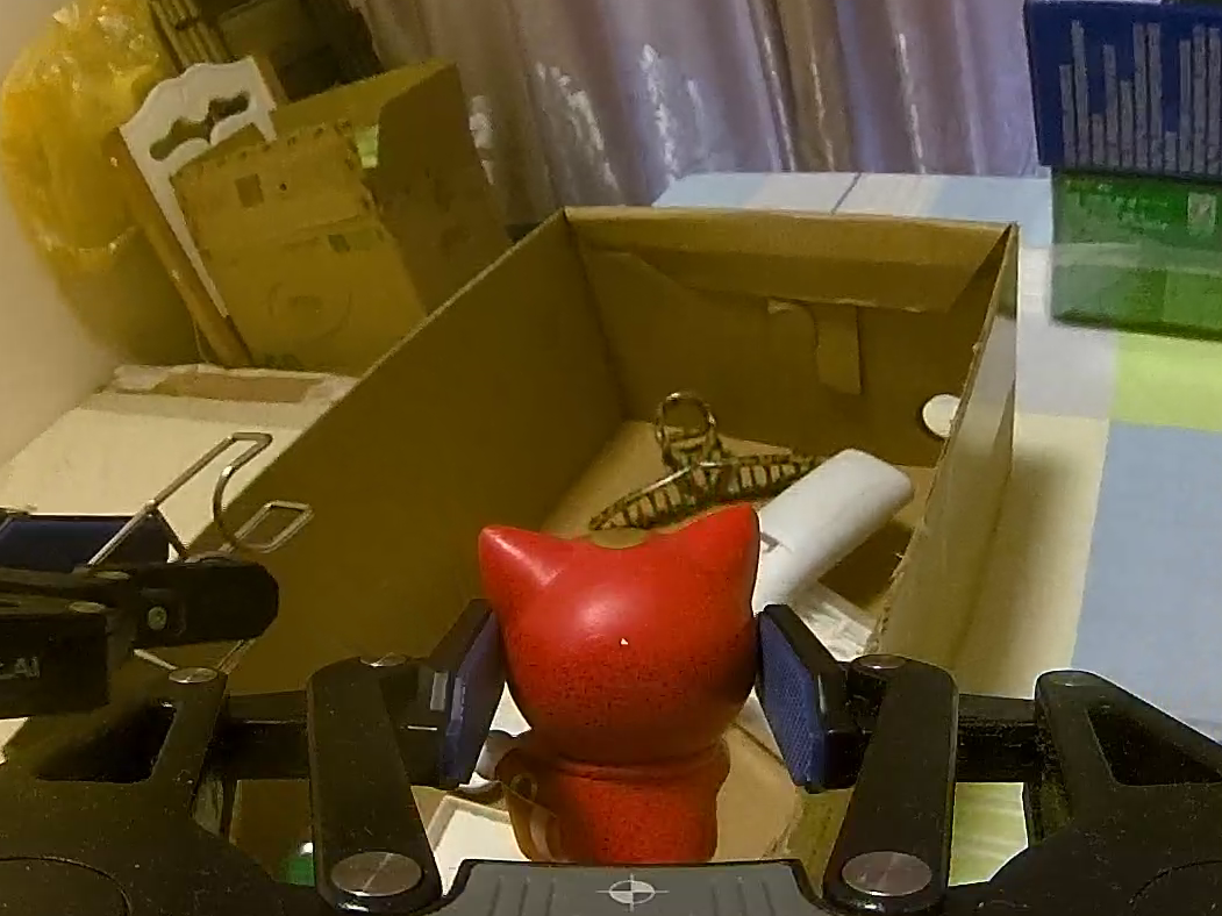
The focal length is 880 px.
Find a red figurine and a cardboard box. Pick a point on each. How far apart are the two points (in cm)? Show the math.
Red figurine: pixel (629, 652), depth ≈ 12.1 cm
Cardboard box: pixel (331, 231), depth ≈ 111.2 cm
Gap across the image ≈ 49.1 cm
Depth gap = 111.2 - 12.1 = 99.1 cm
Total distance = √(gap across the image² + depth gap²) = √(49.1² + 99.1²) = 110.6 cm
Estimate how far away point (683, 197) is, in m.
0.710
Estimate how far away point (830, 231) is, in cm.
34.1
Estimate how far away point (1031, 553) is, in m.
0.342
